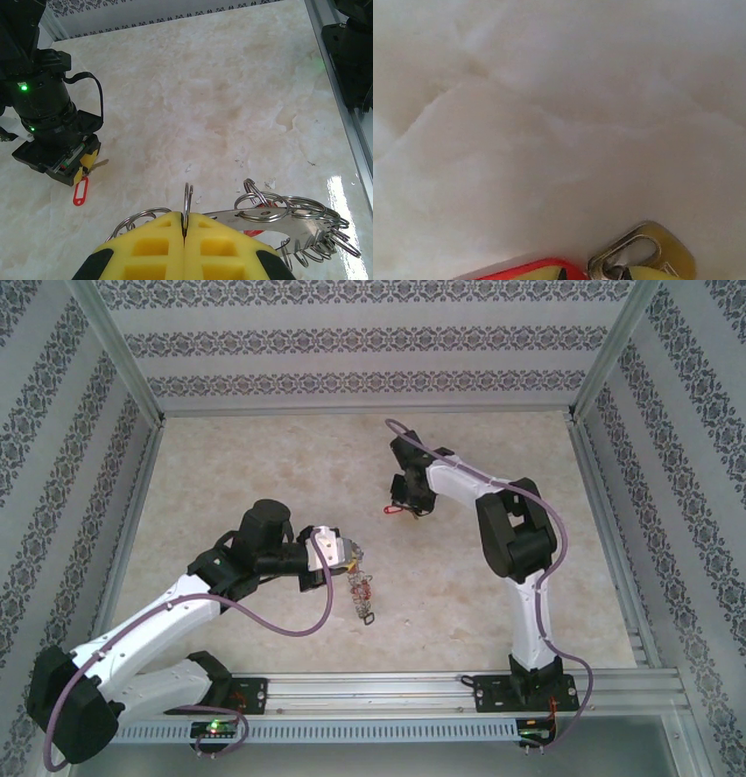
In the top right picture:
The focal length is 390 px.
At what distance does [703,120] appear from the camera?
8.3cm

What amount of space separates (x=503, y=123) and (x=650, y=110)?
3.6 centimetres

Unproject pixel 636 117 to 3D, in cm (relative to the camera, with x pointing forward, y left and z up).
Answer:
(8.7, -1.8, 0.5)

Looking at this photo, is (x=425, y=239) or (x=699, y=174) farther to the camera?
(x=425, y=239)

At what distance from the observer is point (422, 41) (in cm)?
9.9

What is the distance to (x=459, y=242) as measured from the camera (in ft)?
0.36

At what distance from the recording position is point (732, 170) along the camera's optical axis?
83mm

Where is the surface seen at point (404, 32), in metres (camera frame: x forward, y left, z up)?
(0.100, 0.039, 0.027)

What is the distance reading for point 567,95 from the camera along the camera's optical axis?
0.09m

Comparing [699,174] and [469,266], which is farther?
[469,266]

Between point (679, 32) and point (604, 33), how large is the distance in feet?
0.05

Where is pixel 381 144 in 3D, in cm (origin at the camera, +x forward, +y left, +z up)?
(10.9, 4.9, -0.1)

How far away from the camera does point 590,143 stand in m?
0.09

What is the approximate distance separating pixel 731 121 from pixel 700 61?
15 mm

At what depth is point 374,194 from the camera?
0.11m

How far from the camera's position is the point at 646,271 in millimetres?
83

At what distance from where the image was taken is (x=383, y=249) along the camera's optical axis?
0.12m

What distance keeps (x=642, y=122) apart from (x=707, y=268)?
0.04 m

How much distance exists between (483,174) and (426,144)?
0.057ft

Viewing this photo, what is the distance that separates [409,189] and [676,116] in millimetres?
74
